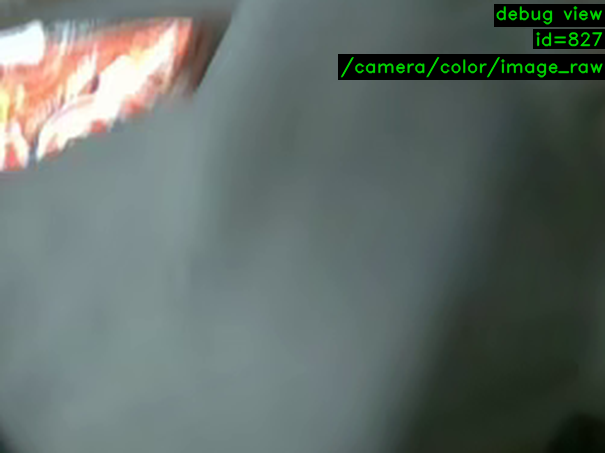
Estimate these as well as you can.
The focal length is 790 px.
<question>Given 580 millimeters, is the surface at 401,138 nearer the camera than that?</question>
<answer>Yes.</answer>
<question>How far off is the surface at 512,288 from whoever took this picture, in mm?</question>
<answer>347 millimeters.</answer>
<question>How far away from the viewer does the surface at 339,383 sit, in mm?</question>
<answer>326 millimeters.</answer>
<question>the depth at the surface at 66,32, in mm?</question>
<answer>283 millimeters.</answer>
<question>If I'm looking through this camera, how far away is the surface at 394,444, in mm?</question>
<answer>332 millimeters.</answer>
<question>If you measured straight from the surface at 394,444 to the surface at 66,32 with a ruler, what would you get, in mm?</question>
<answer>209 millimeters.</answer>
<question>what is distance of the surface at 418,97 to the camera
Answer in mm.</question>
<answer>335 millimeters.</answer>
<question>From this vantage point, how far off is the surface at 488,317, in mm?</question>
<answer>344 millimeters.</answer>
